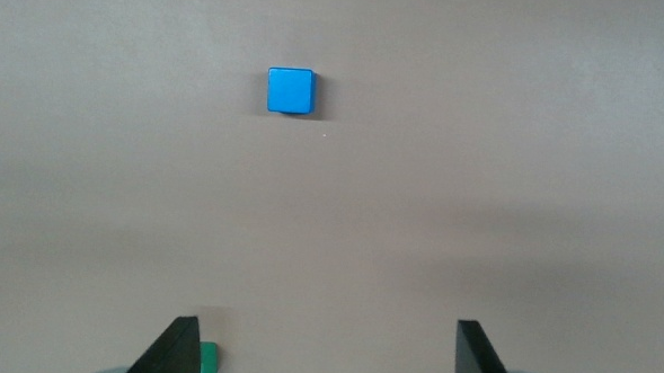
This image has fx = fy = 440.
1. To aim straight at the blue block at pixel <292, 86>, how far up or down in the gripper's frame should the gripper travel? I need it in inches. A rough figure will do. Don't use digits.
Up by five inches
2. The blue block at pixel <292, 86>, left of the hand or right of it?
Left
3. Would the blue block at pixel <292, 86> remain out ahead of the end effector after it moves 10 inches forward?
Yes
